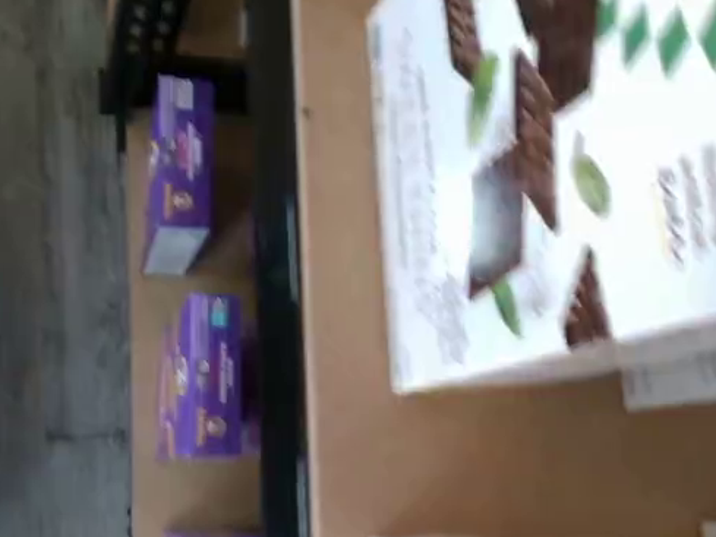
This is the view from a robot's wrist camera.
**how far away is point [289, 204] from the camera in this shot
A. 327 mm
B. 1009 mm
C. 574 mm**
A.

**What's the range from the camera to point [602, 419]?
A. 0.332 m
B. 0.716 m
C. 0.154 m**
A.

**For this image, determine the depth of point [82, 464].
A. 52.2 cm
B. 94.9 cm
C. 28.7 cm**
B.

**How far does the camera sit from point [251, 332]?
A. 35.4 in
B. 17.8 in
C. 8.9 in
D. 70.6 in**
A.

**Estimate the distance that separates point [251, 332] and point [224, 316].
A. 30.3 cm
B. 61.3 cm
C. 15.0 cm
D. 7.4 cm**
C.

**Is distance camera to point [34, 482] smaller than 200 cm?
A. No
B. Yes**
B.

